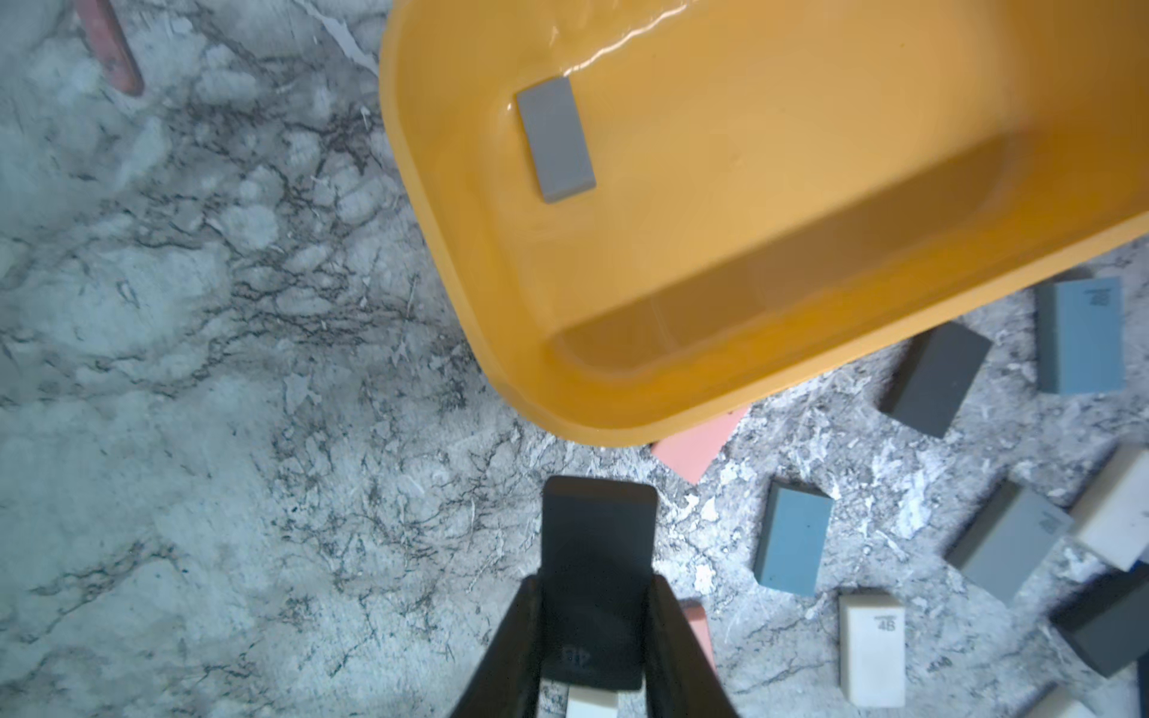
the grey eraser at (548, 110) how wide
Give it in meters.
0.024 m.
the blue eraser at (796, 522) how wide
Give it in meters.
0.026 m.
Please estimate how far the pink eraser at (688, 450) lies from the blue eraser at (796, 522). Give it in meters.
0.056 m.
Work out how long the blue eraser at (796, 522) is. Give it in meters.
0.045 m.
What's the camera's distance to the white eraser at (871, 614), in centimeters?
17.8 cm.
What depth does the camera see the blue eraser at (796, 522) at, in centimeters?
17.9 cm.
